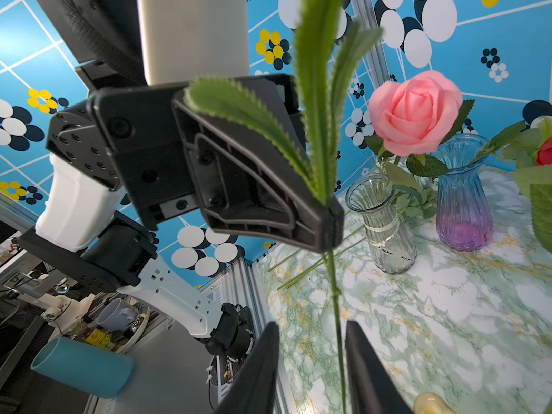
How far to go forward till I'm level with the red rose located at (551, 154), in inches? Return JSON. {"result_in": 6}
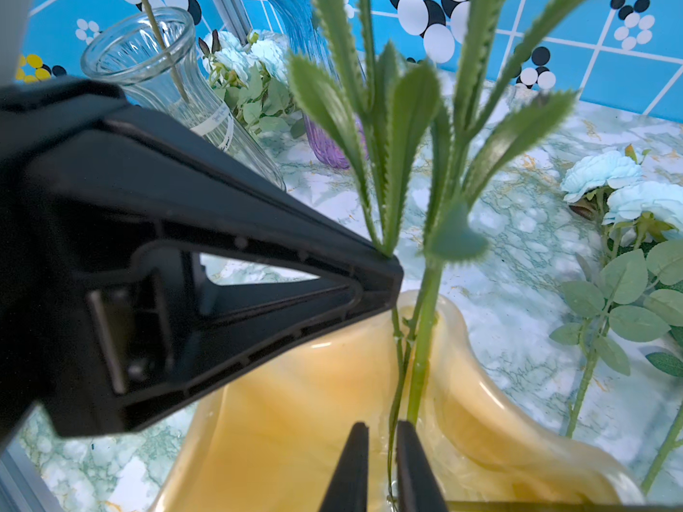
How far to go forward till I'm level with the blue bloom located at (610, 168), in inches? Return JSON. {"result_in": 11}
